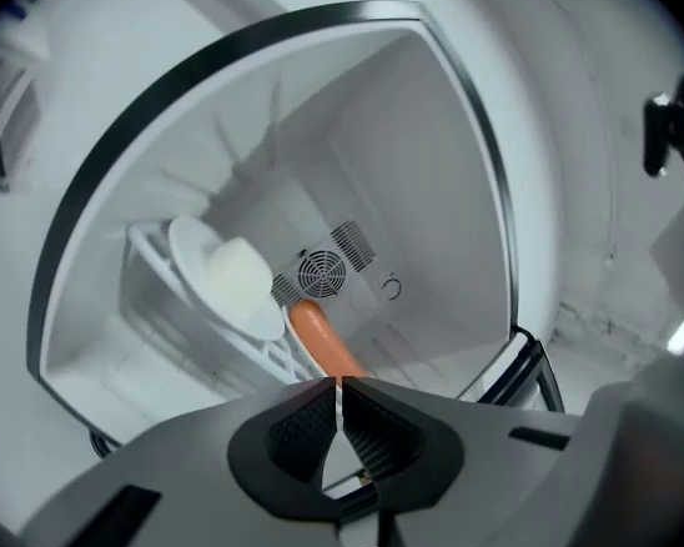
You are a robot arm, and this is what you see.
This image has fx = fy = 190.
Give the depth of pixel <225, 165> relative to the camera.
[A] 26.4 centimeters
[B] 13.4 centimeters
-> B
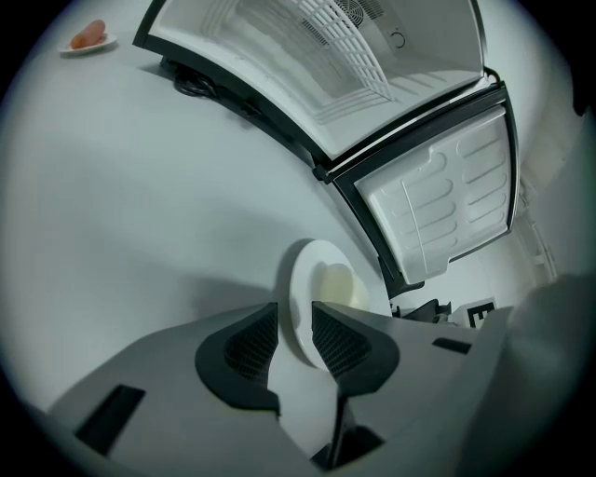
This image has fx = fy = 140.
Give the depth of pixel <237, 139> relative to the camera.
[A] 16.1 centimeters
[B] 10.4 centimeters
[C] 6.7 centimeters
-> A
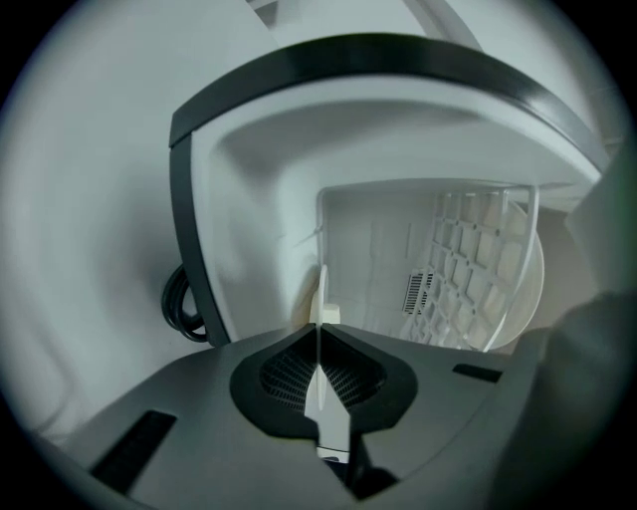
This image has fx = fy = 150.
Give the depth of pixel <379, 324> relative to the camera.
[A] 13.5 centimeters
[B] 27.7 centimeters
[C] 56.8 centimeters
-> B
